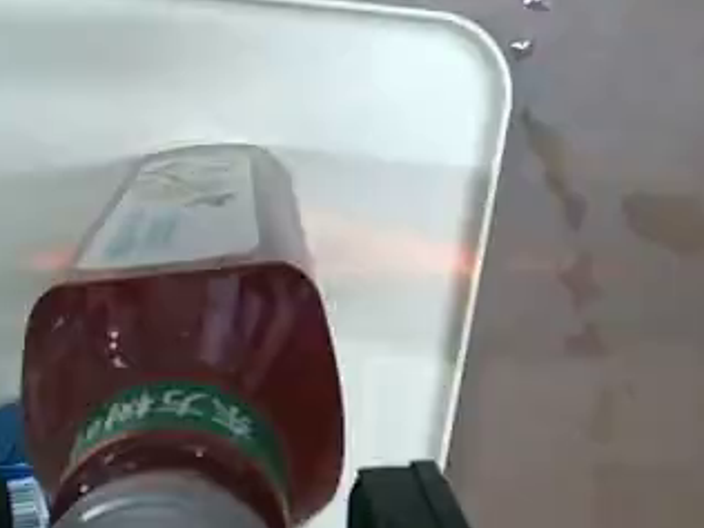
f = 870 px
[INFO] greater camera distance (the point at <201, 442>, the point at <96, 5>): the point at <96, 5>
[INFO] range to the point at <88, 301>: 0.180 m
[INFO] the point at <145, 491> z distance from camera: 0.127 m
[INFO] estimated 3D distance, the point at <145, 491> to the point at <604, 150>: 0.287 m
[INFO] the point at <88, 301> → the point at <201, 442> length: 0.054 m
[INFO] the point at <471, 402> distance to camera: 0.394 m
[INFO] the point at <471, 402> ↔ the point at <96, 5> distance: 0.232 m
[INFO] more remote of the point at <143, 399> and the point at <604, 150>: the point at <604, 150>
